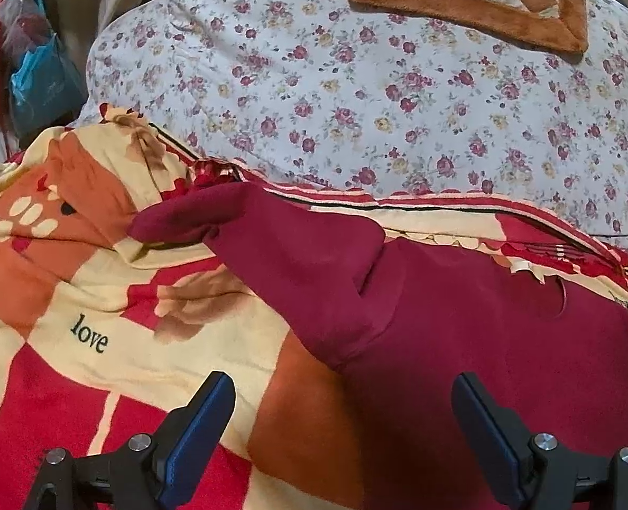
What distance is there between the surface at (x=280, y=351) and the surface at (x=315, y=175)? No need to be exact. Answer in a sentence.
The distance is about 29 cm.

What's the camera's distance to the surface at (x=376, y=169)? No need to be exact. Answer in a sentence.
The depth is 44 cm.

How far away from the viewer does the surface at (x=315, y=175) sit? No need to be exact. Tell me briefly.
46 cm from the camera.

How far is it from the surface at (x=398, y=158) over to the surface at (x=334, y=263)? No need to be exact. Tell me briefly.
About 25 cm, straight-line.

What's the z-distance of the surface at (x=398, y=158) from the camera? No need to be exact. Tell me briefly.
Approximately 43 cm.

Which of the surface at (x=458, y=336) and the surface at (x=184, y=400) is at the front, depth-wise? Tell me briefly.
Looks like the surface at (x=184, y=400).

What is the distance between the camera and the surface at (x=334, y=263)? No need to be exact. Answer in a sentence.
The surface at (x=334, y=263) sits about 25 cm away.

